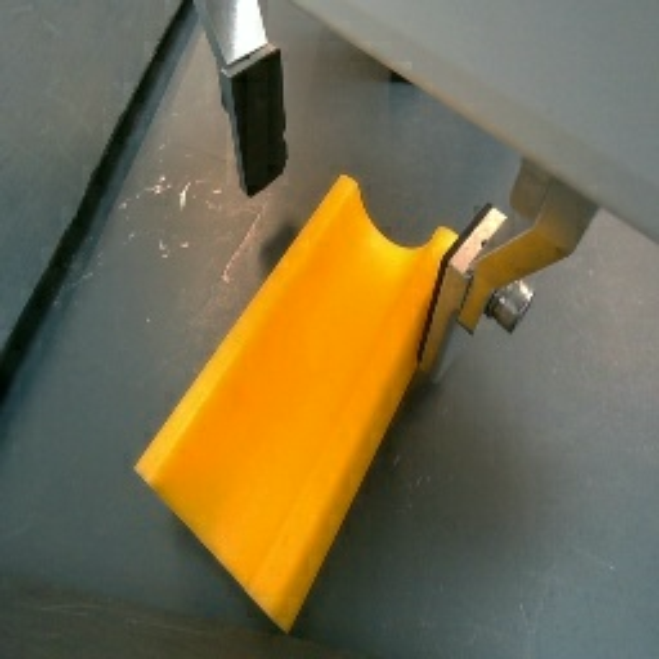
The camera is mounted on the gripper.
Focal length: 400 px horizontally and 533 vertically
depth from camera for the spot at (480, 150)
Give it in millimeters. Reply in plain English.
Its depth is about 190 millimeters.
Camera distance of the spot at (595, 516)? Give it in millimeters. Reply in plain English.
Approximately 117 millimeters.
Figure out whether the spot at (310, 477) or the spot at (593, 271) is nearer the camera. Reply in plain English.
The spot at (310, 477) is nearer.
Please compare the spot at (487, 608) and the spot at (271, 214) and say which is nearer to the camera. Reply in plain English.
The nearer one is the spot at (487, 608).
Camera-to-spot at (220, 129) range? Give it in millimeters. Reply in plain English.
That's 212 millimeters.
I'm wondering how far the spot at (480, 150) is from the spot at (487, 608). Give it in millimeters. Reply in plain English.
Roughly 149 millimeters in a straight line.
